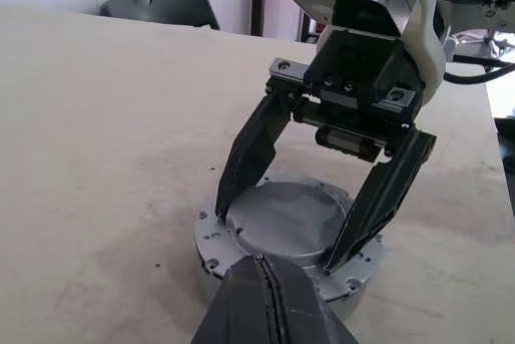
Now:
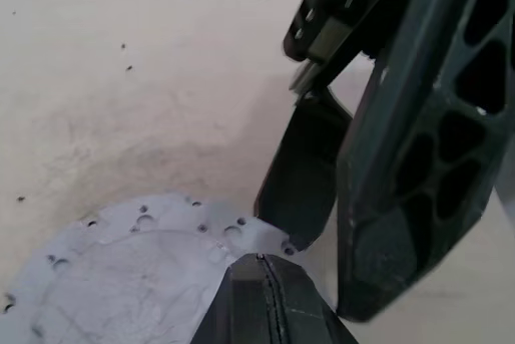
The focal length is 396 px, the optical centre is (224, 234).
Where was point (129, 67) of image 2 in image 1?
hidden
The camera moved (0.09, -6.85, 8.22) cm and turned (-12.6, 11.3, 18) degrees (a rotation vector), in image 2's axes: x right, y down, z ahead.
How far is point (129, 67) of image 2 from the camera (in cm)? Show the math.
Same point in image 1: hidden, so can't triangulate
Estimated depth ≈ 21.7 cm
